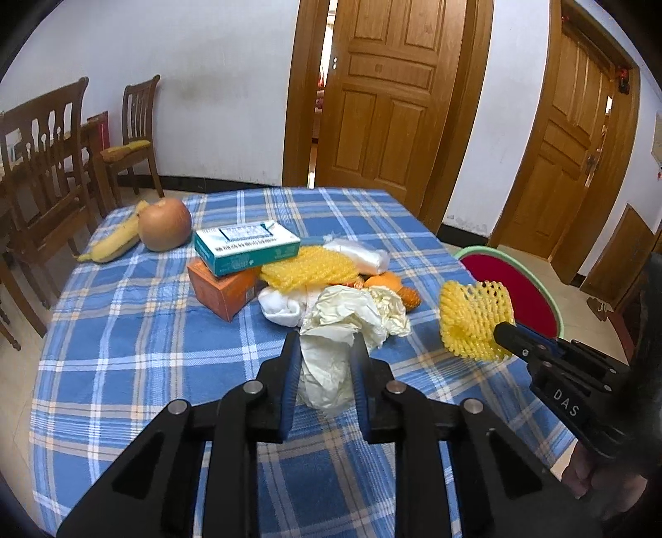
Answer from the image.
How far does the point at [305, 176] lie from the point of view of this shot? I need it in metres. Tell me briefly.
Estimated at 1.575 metres.
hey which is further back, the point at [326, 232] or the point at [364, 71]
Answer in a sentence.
The point at [364, 71] is farther.
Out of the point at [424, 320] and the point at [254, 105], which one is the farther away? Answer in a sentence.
The point at [254, 105] is farther.
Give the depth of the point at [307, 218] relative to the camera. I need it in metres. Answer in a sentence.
That's 0.381 metres.
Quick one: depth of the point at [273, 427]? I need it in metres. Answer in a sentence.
I'd estimate 0.061 metres.
